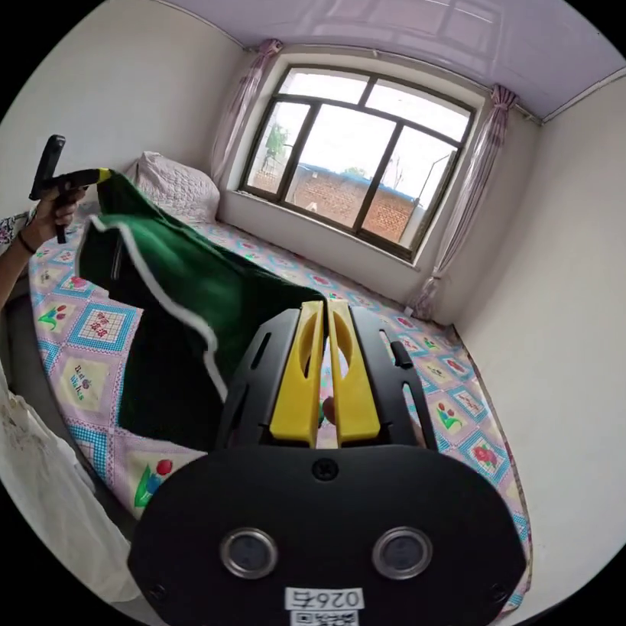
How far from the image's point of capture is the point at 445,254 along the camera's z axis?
63.11 inches

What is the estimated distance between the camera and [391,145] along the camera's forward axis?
1653 mm

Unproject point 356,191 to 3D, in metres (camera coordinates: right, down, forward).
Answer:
(0.422, -1.224, 1.945)

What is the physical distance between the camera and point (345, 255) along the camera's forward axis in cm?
199.2

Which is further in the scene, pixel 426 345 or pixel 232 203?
pixel 232 203

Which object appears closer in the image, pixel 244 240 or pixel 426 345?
pixel 426 345

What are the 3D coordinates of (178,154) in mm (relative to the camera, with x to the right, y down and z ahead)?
(-1533, -1733, 1756)

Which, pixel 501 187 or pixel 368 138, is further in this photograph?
pixel 368 138

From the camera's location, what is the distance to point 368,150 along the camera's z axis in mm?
1748

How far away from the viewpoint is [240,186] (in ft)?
7.52

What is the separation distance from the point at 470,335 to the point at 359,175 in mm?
1833

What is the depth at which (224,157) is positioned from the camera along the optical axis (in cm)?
194.5

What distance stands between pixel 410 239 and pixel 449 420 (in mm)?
1729

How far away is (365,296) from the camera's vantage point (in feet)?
6.08

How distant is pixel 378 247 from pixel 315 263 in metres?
0.65

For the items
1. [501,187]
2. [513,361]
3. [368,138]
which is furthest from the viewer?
[368,138]

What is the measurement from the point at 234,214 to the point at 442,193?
219.8cm

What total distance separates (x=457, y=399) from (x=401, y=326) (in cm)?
71.5

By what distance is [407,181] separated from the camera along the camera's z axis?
1.75m

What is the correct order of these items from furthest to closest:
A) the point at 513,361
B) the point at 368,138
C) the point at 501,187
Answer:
the point at 368,138, the point at 501,187, the point at 513,361

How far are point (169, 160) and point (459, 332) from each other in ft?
10.69

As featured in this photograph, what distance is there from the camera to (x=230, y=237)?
1937mm

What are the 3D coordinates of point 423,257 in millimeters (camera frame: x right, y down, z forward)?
(1016, -516, 1786)
